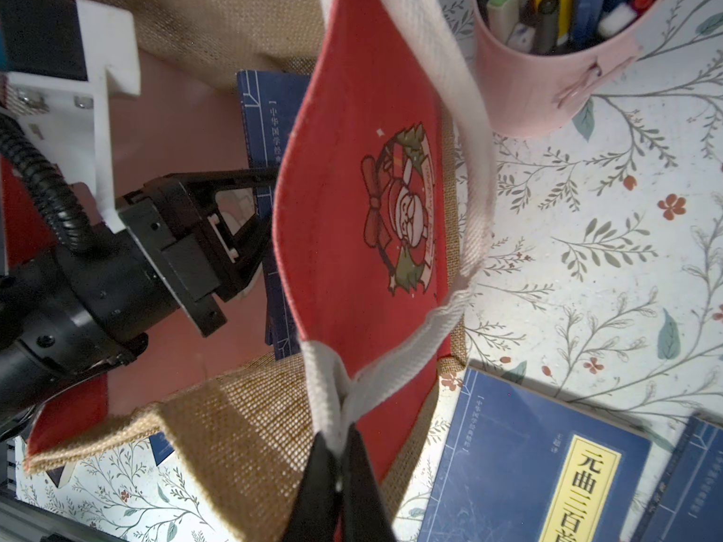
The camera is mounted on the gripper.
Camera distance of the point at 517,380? 28.7 cm
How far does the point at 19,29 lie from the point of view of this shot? 10.9 cm
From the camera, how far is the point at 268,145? 18.3 cm
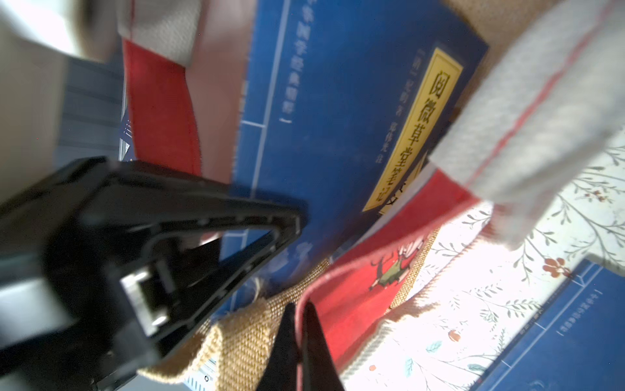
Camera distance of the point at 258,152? 8.1 cm
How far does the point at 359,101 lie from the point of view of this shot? 8.6 cm
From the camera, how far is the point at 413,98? 10.2 cm
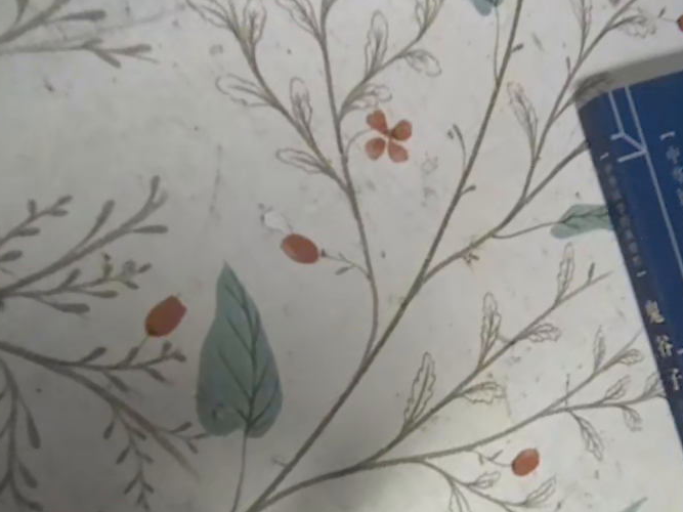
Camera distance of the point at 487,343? 16.1 cm
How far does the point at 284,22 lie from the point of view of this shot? 16.4 cm
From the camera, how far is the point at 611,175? 17.2 cm
